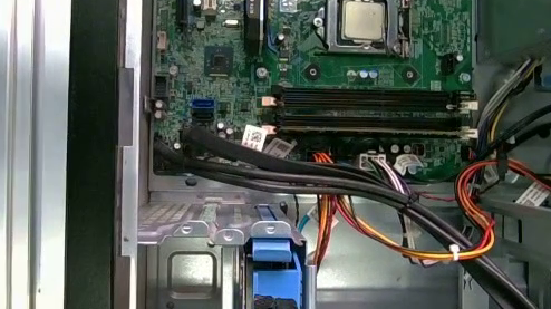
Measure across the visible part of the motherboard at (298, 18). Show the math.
True size ≈ 24.5 cm
Edges: (155, 14), (472, 25)
Size in pixels = √((472 - 155)² + (25 - 14)²) = 317 px
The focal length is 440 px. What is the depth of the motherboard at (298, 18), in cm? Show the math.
Distance = focal length × true size / size in pixels = 440 × 24.5 / 317 = 34.0 cm
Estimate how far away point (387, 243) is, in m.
0.262
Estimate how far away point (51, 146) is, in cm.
34.3
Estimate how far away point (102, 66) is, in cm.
17.3
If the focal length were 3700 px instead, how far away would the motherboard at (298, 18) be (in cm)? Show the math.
Distance = focal length × true size / size in pixels = 3700 × 24.5 / 317 = 286.0 cm
